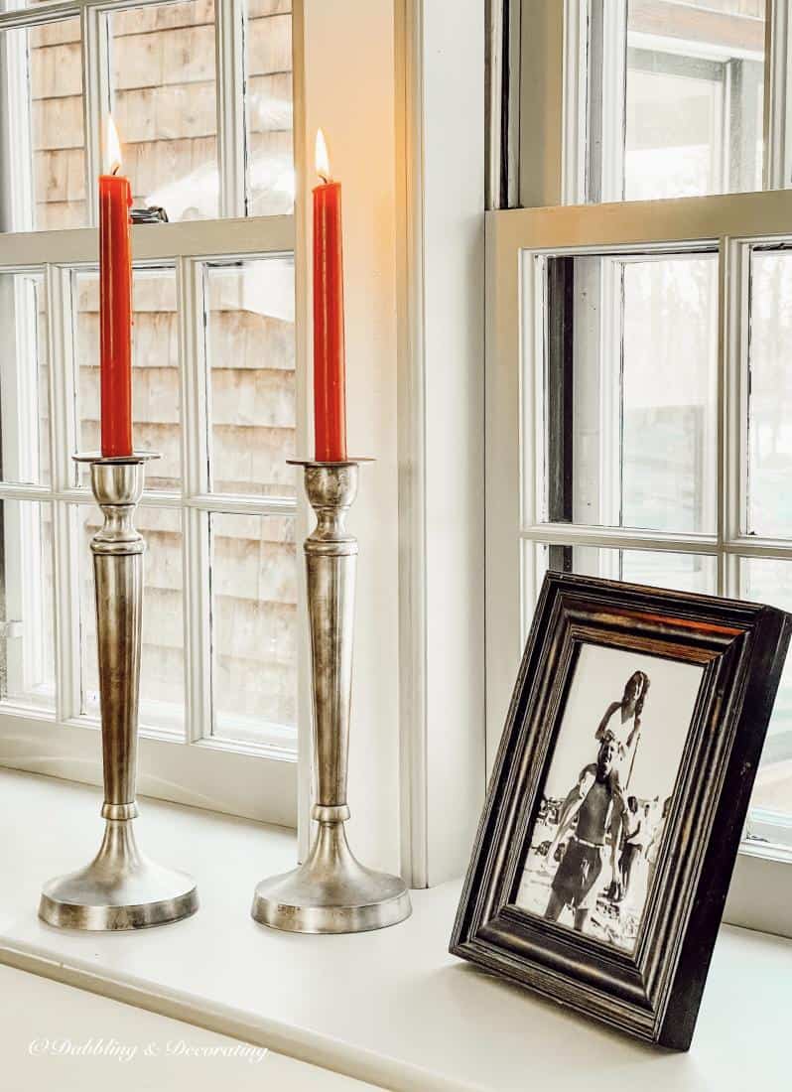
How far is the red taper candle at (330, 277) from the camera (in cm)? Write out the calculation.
Edge pixels: (324, 136), (322, 463)
Actual size ≈ 28.2 cm
Size in the image = √((324 - 322)² + (463 - 136)²) = 327 px
Focal length ≈ 1300 px
Distance = focal length × actual size / size in the image = 1300 × 28.2 / 327 = 112.1 cm
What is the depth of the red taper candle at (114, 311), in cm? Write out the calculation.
Edge pixels: (114, 126), (112, 460)
Actual size ≈ 29.7 cm
Size in the image = √((114 - 112)² + (460 - 126)²) = 334 px
Distance = focal length × actual size / size in the image = 1300 × 29.7 / 334 = 115.6 cm
